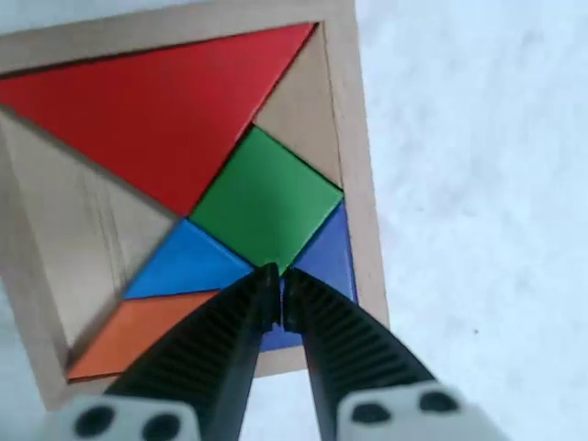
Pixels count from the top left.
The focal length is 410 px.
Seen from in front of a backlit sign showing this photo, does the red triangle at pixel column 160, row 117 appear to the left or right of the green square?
Left.
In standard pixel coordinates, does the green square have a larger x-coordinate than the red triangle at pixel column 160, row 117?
Yes.
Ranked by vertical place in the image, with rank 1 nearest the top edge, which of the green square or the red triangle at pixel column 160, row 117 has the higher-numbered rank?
The green square.
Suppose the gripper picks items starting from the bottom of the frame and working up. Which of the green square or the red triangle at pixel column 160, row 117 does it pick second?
The red triangle.
